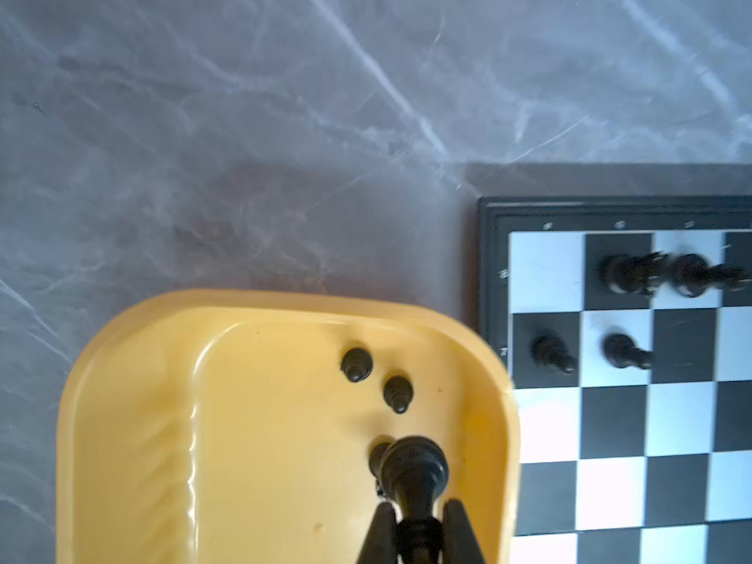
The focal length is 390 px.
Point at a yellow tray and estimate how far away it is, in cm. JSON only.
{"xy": [216, 497], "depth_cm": 20.2}
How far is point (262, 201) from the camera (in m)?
0.193
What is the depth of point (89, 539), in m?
0.143
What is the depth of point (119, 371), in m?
0.145
